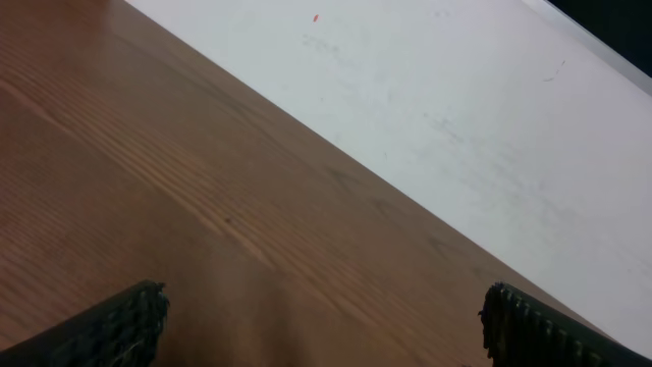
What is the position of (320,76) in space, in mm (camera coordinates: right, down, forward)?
(-14, -183, 565)

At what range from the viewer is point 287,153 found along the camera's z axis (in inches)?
19.63

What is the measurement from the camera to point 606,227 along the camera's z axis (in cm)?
58.3

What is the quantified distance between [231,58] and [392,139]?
0.319 meters

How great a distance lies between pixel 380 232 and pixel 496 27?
0.349 metres

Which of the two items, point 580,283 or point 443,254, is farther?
point 580,283

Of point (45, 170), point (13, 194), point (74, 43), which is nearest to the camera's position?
point (13, 194)

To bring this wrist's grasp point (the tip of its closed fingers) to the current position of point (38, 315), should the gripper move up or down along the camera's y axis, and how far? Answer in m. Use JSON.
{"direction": "down", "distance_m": 0.044}

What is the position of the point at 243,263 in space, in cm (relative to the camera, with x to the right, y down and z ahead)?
(-7.8, 7.3, 30.3)

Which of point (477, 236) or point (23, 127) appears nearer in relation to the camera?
point (23, 127)

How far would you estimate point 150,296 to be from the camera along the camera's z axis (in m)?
0.088

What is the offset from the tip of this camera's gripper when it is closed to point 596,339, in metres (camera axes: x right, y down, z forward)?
(0.053, -0.004, -0.032)

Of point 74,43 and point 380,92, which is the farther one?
point 380,92

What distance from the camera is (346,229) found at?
43.3 cm

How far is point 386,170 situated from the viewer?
615 millimetres

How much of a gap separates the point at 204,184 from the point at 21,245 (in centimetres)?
15.8

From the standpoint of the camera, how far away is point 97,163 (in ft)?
0.972

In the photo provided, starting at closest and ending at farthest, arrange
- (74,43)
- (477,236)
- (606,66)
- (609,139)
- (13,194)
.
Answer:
(13,194), (74,43), (606,66), (609,139), (477,236)

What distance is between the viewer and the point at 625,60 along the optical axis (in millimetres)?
476

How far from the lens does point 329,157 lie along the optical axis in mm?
567

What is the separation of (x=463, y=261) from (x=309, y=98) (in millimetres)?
383

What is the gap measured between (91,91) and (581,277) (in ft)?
2.791

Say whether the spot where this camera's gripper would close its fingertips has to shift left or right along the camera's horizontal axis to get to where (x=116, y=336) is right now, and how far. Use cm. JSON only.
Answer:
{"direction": "left", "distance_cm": 4.8}

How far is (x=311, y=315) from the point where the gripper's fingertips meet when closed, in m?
0.223

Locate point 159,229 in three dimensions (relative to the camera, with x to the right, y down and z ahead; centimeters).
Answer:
(-14.4, 3.9, 28.1)

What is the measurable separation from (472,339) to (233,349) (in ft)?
0.984

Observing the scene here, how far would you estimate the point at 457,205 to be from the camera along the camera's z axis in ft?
2.029
